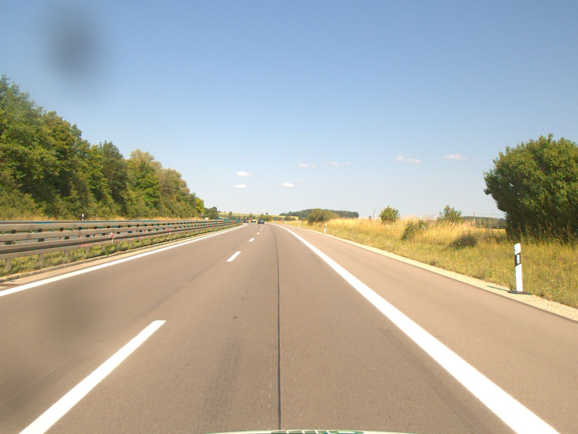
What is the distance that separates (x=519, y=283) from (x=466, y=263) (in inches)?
284

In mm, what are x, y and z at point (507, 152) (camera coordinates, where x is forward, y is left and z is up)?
(22772, -8504, 2386)

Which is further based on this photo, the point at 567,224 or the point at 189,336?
the point at 567,224

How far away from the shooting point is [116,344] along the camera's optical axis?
276 inches

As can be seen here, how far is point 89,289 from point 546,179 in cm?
1587

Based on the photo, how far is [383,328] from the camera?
8223mm

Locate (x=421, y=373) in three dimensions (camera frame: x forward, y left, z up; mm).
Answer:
(5802, -1317, -1480)

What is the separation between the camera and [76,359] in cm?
630

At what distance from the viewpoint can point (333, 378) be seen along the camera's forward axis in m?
5.62

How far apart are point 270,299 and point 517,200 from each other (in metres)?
14.8

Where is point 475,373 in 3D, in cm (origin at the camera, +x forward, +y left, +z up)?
(591, -188, -150)

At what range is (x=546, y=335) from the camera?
7890 millimetres

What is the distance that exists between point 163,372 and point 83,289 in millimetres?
6958

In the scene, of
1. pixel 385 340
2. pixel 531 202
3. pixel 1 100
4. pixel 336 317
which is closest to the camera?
pixel 385 340

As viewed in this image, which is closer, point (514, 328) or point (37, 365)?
point (37, 365)

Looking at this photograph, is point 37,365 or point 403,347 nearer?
point 37,365

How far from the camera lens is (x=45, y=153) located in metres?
59.6

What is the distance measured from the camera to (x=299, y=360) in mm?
6322

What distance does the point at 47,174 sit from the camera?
65.7m

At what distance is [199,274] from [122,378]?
10.1 m

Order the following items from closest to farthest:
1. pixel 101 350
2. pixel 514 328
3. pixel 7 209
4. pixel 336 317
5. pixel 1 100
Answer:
pixel 101 350
pixel 514 328
pixel 336 317
pixel 7 209
pixel 1 100

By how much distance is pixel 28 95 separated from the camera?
6164cm

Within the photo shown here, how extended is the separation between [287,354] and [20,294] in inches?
270
